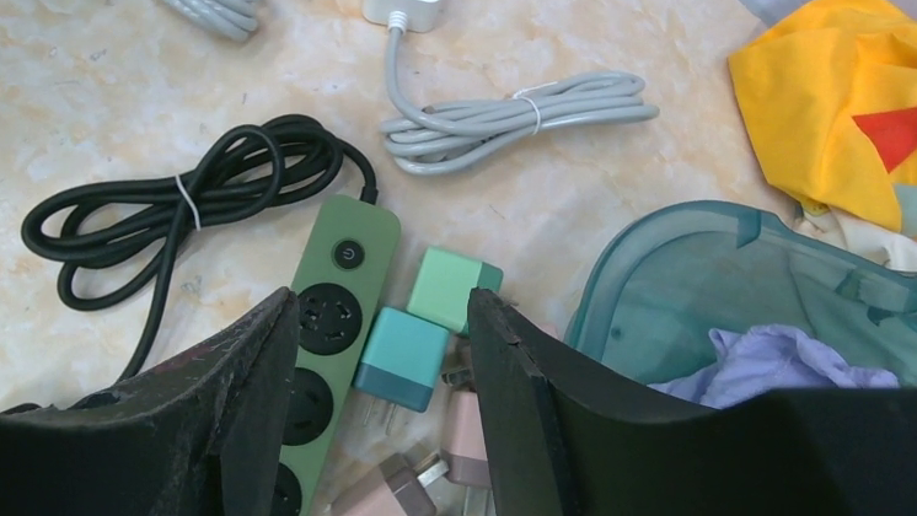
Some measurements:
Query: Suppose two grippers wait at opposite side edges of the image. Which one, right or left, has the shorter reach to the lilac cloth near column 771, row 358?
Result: Right
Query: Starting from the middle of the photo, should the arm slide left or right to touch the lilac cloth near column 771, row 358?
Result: Right
